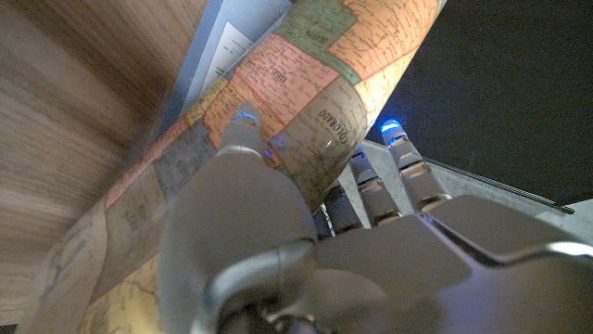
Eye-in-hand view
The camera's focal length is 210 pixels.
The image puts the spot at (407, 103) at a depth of 75.9 centimeters.
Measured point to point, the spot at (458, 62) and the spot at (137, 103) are 74.4 centimeters apart.
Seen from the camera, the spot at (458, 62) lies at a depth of 57.2 centimeters.
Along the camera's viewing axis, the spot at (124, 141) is 20.0 centimeters out.
